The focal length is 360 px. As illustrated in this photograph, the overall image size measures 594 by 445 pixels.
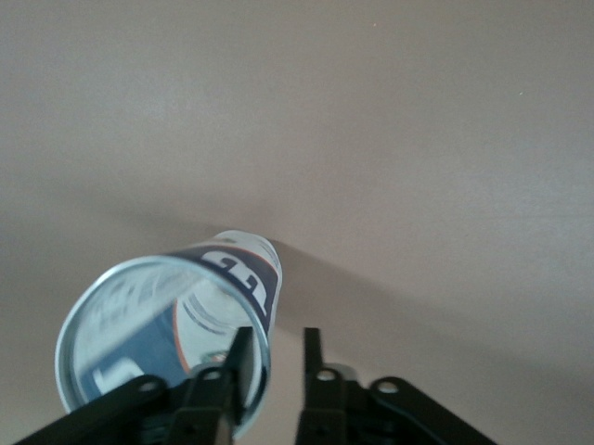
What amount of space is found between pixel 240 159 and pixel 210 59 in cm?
9.6

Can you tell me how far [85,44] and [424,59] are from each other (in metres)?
0.318

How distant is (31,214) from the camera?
36.8 centimetres

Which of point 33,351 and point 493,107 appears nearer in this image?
point 493,107

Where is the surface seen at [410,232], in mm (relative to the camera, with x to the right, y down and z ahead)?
(96, 5, 312)

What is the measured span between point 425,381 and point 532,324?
10.3 centimetres

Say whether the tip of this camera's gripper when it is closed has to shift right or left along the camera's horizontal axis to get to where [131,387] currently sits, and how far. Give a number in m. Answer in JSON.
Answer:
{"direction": "left", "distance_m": 0.042}

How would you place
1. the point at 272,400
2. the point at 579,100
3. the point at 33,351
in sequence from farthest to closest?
the point at 33,351 > the point at 272,400 > the point at 579,100

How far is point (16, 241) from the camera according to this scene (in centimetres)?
37.3

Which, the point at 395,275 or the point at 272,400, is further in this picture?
the point at 272,400

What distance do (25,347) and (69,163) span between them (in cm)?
20.3

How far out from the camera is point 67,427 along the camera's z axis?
3.67 inches

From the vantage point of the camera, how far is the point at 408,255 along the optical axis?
1.028 ft

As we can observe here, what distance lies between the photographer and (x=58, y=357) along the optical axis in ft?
0.482

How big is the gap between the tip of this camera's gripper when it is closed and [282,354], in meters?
0.182

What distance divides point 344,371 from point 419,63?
25.9 cm

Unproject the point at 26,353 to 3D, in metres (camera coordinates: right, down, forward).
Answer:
(-0.292, 0.136, 0.380)

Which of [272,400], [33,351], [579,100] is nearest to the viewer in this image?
[579,100]

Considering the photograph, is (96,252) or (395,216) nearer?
(395,216)

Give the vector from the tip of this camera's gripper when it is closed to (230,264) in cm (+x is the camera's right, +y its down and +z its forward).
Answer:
(-2.3, -4.4, 0.7)

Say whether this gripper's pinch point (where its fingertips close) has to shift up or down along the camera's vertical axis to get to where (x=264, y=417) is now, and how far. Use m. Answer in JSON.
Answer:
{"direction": "down", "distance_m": 0.122}

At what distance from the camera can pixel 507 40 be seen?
0.952 ft

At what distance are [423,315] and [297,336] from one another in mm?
115

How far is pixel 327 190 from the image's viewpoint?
32.0cm

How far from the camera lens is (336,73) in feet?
1.023

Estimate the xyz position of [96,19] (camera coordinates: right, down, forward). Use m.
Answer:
(-0.194, -0.199, 0.342)

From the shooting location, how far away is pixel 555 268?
0.971 ft
